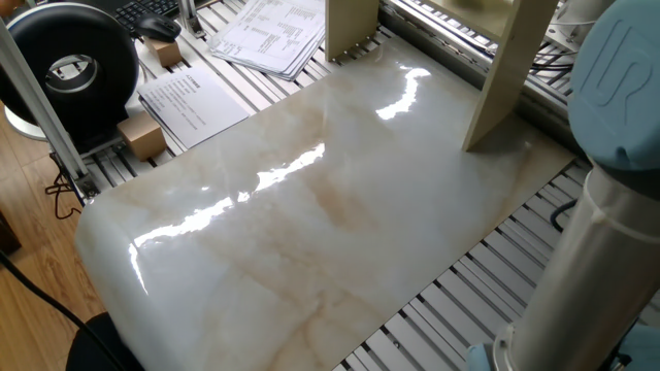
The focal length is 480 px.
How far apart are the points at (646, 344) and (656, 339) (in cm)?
1.7
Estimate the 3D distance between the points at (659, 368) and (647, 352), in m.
0.02
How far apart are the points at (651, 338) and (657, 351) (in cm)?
1.6
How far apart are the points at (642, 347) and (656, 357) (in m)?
0.02
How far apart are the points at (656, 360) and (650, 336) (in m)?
0.03
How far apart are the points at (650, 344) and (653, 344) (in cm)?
0.4
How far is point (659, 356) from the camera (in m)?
0.54
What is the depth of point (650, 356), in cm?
53.9
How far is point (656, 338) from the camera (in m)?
0.55
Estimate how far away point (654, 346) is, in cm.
54.7
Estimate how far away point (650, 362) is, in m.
0.53
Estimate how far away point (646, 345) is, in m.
0.55
